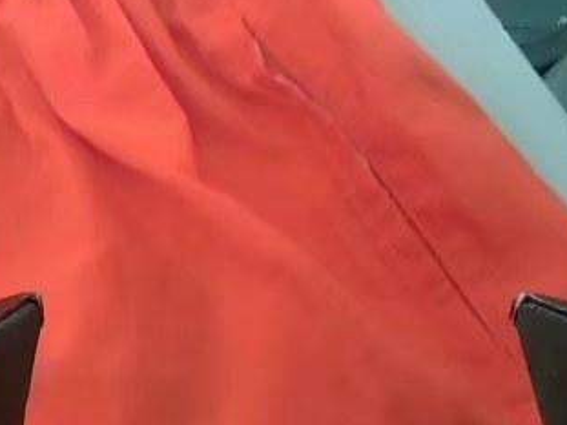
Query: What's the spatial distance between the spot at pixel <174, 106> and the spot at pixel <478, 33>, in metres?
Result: 0.093m
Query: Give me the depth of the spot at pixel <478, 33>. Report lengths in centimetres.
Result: 22.6cm
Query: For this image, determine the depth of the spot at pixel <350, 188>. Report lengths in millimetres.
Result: 191mm
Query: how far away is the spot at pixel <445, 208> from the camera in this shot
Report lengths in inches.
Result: 7.1in
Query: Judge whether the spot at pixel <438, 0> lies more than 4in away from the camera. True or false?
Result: true
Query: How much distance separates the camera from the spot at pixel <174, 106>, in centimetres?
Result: 20.7cm
